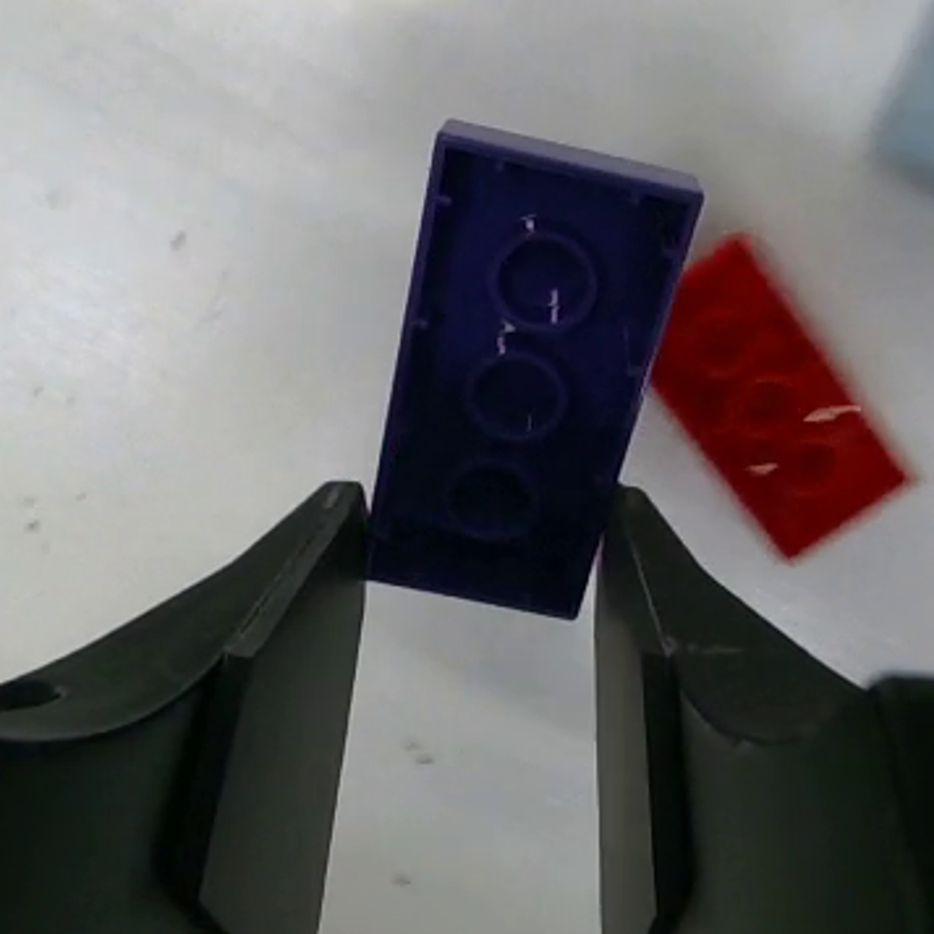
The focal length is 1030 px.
Which direction, right or left, would the red lego at pixel <746, 375> need to go to end up on the other side of the purple-blue lego at pixel <553, 244> as seen by the camera? Answer: Left
To close the gap between the purple-blue lego at pixel <553, 244> and the red lego at pixel <746, 375> by moving only the red lego at pixel <746, 375>, which way should the arm slide it in the image, left or right? Answer: Left
